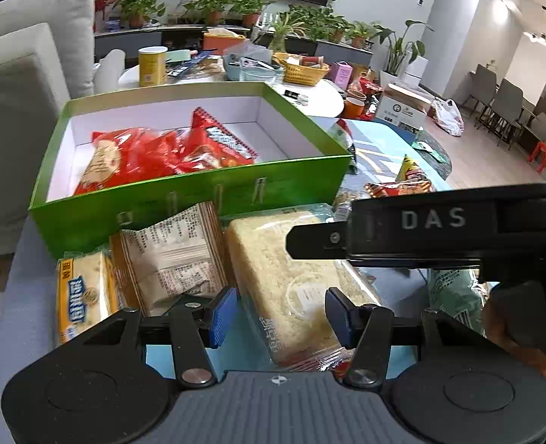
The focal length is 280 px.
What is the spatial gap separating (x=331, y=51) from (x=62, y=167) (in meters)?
2.63

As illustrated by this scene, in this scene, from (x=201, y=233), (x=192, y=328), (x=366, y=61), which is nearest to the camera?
(x=192, y=328)

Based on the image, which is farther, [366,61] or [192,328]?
[366,61]

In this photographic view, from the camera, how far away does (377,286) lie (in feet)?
0.77

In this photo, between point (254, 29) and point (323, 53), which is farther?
point (323, 53)

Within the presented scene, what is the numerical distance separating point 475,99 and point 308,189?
4795mm

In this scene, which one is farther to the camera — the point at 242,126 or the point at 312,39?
the point at 312,39

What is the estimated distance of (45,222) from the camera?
0.15 meters

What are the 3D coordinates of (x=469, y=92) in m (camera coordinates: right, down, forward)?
(3.054, -2.045, 3.317)

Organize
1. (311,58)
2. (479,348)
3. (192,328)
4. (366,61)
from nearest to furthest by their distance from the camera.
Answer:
(479,348), (192,328), (311,58), (366,61)

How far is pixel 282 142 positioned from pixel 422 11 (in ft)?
11.64

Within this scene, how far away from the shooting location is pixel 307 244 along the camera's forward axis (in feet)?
0.46

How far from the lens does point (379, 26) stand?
89.63 inches

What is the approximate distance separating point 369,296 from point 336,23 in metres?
2.72

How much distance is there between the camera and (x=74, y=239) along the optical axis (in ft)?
0.57

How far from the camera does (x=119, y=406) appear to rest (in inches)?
1.74

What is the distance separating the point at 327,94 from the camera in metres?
0.89

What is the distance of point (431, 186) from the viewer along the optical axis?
0.27 meters

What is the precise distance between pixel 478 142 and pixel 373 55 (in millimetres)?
1600

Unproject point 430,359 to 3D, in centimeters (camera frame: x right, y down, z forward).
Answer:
(4.2, 3.6, 6.1)

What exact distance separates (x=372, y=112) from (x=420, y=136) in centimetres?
31.3

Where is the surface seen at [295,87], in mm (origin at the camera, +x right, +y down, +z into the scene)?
(71, -447, 869)

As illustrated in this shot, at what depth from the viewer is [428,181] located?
0.27m
